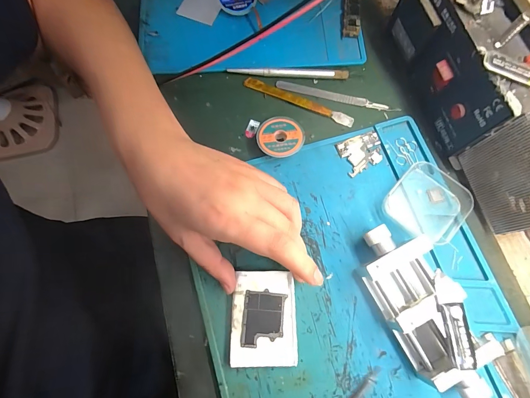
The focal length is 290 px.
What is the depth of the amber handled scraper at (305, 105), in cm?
30.5
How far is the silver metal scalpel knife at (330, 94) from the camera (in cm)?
30.7
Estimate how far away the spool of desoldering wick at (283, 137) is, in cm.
28.8
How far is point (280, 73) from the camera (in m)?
0.307
